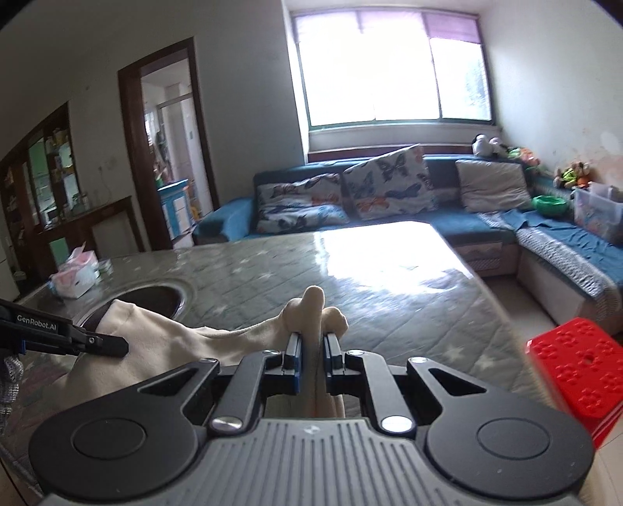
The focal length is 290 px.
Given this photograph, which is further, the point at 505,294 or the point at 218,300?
the point at 505,294

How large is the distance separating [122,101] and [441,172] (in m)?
2.883

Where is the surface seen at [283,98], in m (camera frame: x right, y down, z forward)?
(-0.225, -1.329, 1.945)

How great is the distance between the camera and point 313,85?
2.476 m

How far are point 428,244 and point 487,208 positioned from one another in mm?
1609

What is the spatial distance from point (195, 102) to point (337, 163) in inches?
51.42

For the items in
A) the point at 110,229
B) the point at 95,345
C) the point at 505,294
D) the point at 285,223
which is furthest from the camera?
the point at 110,229

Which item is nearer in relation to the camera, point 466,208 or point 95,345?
point 95,345

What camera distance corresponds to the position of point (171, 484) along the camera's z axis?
0.123 feet

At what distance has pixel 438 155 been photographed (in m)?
2.081

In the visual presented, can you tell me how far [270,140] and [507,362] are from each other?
2.237m

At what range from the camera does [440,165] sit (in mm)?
1931

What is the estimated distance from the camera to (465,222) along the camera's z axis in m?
1.616

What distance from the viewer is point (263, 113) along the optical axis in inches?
79.02

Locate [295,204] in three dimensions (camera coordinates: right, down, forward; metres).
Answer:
(-0.121, -0.459, 1.964)

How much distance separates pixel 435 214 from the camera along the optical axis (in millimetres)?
1816

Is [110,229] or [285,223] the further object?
[110,229]

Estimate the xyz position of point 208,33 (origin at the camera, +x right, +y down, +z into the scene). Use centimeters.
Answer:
(-85.6, -195.3, 165.9)

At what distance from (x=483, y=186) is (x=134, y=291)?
2.212 meters

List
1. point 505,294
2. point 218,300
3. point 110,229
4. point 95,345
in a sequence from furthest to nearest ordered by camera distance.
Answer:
point 110,229 > point 505,294 > point 218,300 > point 95,345

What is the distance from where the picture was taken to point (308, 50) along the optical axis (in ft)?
7.476

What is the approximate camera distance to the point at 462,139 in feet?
7.981

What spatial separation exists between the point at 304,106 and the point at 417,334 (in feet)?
9.223
